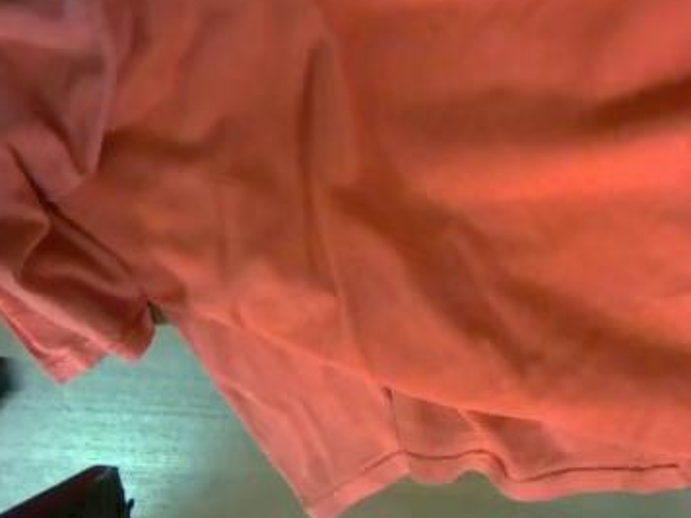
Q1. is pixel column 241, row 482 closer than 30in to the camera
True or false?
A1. True

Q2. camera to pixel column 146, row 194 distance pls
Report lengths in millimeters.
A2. I'd estimate 358mm.

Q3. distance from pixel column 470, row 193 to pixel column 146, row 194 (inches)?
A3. The distance is about 6.9in.

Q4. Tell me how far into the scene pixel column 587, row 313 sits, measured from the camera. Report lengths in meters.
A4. Roughly 0.310m from the viewpoint.

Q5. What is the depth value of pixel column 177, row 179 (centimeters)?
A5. Estimated at 35.5cm.

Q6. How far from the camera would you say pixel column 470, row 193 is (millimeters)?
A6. Estimated at 317mm.

